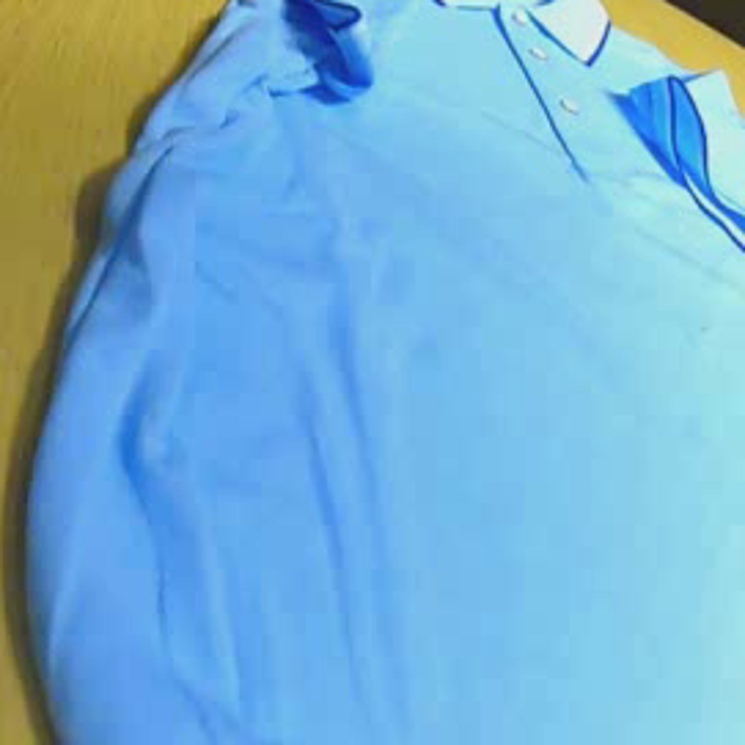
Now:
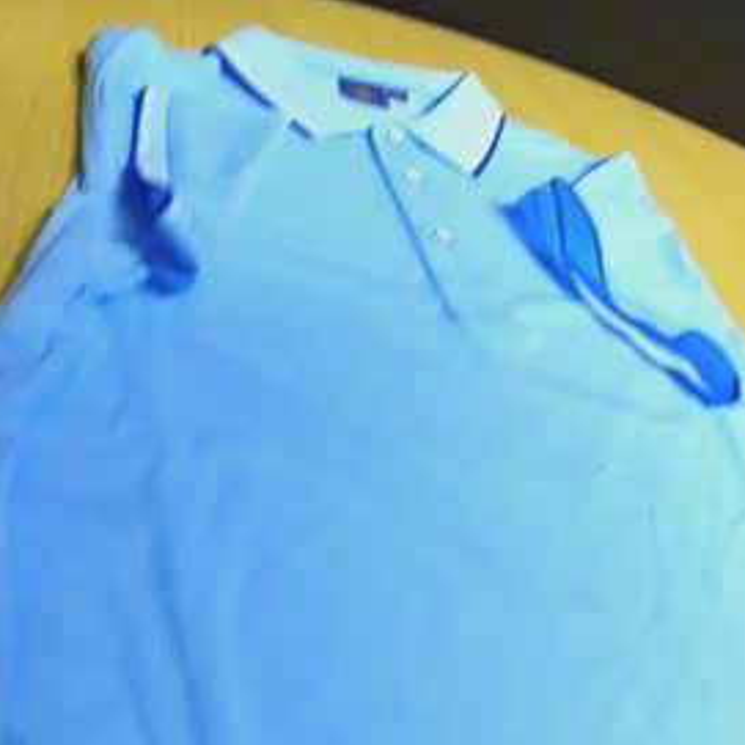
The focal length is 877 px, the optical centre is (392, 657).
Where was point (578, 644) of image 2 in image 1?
[692, 472]
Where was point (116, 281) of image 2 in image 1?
[288, 81]
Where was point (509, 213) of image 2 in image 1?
[620, 101]
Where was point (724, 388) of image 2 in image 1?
out of view
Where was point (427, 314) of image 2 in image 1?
[557, 167]
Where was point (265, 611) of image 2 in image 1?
[430, 383]
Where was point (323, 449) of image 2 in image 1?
[475, 257]
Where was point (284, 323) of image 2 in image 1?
[435, 147]
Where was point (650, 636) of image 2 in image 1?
out of view
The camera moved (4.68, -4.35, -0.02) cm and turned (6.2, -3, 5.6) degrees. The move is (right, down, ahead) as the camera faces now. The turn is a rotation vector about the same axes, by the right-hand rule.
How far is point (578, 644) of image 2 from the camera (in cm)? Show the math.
Same point in image 1: (692, 472)
Lens distortion: too large to triangulate
Depth ≈ 26.3 cm
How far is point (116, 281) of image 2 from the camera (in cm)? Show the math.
Same point in image 1: (288, 81)
Lens distortion: too large to triangulate
Depth ≈ 24.4 cm
